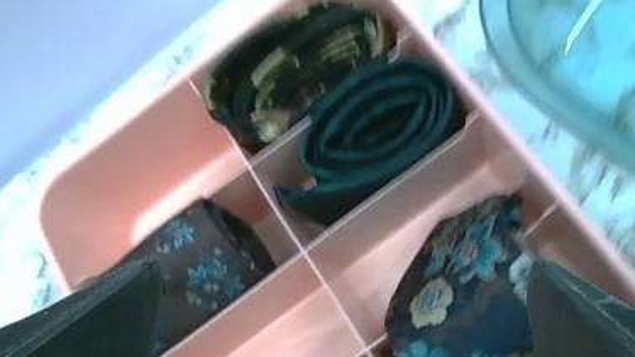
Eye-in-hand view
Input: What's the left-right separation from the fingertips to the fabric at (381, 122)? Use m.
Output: 0.014 meters right.
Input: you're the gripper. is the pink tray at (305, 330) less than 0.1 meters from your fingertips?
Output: No.
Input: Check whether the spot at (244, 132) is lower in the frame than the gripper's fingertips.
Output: No.
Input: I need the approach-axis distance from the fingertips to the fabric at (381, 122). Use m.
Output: 0.175 meters.
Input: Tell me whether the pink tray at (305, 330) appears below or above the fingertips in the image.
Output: Below.
